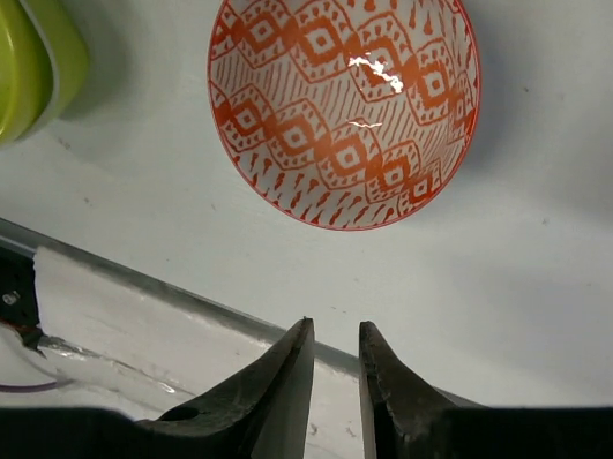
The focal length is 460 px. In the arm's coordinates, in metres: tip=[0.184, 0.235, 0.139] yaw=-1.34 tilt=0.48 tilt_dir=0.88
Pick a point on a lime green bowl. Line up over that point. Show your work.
Lime green bowl: at (12, 69)
Spot straight below the gripper: (413, 202)
Error right in the picture ≈ -0.182 m
Error up in the picture ≈ 0.072 m
Picture right, in the arm's axes = (cos(yaw), sin(yaw)) = (cos(-1.34), sin(-1.34)) = (0.229, -0.973)
Picture up, in the arm's axes = (-sin(yaw), cos(yaw)) = (0.973, 0.229)
Move = error right × picture right + error up × picture up = -0.182 × (0.229, -0.973) + 0.072 × (0.973, 0.229) = (0.028, 0.194) m
Goal = tip + move = (0.184, 0.235) + (0.028, 0.194) = (0.212, 0.429) m
Distance to move = √(0.028² + 0.194²) = 0.196 m
Lined up before the move (within 0.02 m)? 0.196 ≥ 0.02, so no
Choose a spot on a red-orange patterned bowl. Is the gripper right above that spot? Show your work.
Red-orange patterned bowl: at (345, 100)
Spot straight below the gripper: (413, 202)
Error right in the picture ≈ -0.035 m
Error up in the picture ≈ 0.055 m
Picture right, in the arm's axes = (cos(yaw), sin(yaw)) = (cos(-1.34), sin(-1.34)) = (0.229, -0.973)
Picture up, in the arm's axes = (-sin(yaw), cos(yaw)) = (0.973, 0.229)
Move = error right × picture right + error up × picture up = -0.035 × (0.229, -0.973) + 0.055 × (0.973, 0.229) = (0.045, 0.047) m
Goal = tip + move = (0.184, 0.235) + (0.045, 0.047) = (0.229, 0.282) m
Distance to move = √(0.045² + 0.047²) = 0.065 m
Lined up (within 0.02 m)? 0.065 ≥ 0.02, so no
